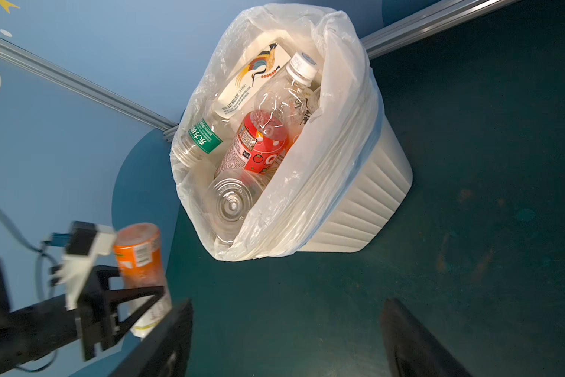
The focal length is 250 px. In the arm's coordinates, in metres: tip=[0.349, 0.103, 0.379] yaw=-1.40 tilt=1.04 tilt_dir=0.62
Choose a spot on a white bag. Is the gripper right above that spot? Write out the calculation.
White bag: at (324, 161)
Spot straight below the gripper: (434, 306)
Offset right in the image: about -0.018 m
Offset up in the image: about 0.106 m
Image right, in the arm's axes = (cos(yaw), sin(yaw)) = (cos(-1.40), sin(-1.40)) = (0.170, -0.985)
Image up, in the arm's axes = (-sin(yaw), cos(yaw)) = (0.985, 0.170)
Move = offset right * image right + offset up * image up = -0.018 * (0.170, -0.985) + 0.106 * (0.985, 0.170) = (0.101, 0.036) m
Target = tip + move = (0.349, 0.103) + (0.101, 0.036) = (0.450, 0.139) m
Distance to move = sqrt(0.101^2 + 0.036^2) = 0.107 m
Lined up (within 0.02 m)? 0.107 >= 0.02, so no
